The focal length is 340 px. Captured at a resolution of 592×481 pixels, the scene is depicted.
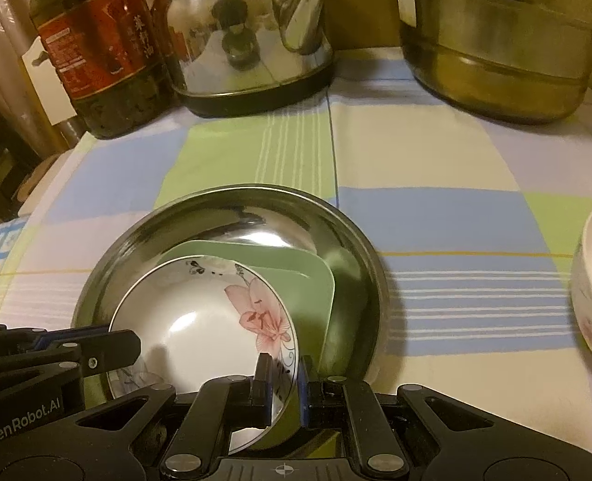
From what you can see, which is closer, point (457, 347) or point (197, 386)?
point (197, 386)

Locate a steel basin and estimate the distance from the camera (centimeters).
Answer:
(349,238), 22.4 centimeters

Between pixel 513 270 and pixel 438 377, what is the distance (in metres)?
0.10

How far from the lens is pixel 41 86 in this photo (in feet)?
3.47

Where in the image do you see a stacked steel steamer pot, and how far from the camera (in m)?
(502, 39), 0.258 m

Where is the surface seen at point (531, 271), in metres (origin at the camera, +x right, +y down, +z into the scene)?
(0.174, 0.017, 0.212)

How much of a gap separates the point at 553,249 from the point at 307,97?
322mm

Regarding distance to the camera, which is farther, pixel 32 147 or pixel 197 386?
pixel 32 147

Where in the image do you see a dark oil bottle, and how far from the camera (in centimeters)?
(100, 44), 34.3 centimeters

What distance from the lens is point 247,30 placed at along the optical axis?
0.34 metres

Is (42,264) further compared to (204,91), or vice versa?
(204,91)

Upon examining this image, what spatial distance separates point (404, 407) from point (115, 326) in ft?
0.47

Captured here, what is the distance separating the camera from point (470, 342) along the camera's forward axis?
0.620 feet

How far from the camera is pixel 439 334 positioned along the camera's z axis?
0.645 ft

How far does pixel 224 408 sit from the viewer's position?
74 millimetres

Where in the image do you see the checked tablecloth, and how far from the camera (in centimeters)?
(446, 192), 27.4 centimeters

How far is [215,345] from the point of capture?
0.542ft

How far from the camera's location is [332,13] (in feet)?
1.51

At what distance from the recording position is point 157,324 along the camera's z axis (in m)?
0.17

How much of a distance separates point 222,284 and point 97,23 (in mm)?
399

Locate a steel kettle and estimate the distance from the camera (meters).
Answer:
(247,30), 0.339 meters

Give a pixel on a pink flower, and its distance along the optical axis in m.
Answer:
(269,318), 0.160 m

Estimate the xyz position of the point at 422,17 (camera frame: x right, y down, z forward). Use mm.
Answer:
(139, -248, 306)
